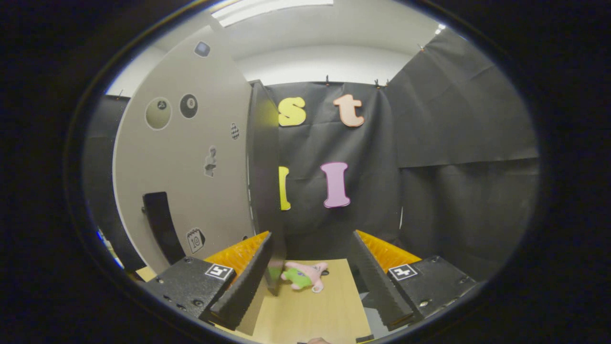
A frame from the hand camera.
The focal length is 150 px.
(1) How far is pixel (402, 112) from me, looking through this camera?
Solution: 27.7 inches
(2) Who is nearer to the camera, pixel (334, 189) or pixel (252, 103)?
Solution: pixel (252, 103)
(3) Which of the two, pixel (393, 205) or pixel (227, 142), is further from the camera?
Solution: pixel (393, 205)
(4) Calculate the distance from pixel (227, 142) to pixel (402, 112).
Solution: 34.7 inches
